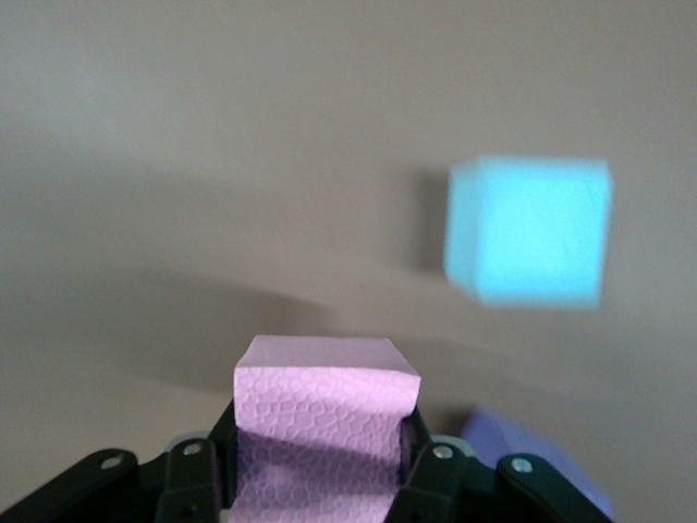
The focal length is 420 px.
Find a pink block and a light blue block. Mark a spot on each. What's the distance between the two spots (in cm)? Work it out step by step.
Pink block: pixel (327, 392), depth ≈ 12.4 cm
Light blue block: pixel (530, 231), depth ≈ 19.5 cm
Offset in the image plane ≈ 10.5 cm
Depth offset = 19.5 − 12.4 = 7.1 cm
Distance = √(offset in the image plane² + depth offset²) = √(10.5² + 7.1²) = 12.7 cm
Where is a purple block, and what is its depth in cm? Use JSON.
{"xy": [497, 433], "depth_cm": 25.7}
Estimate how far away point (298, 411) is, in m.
0.124
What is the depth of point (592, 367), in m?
0.266
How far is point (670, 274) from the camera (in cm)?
26.0
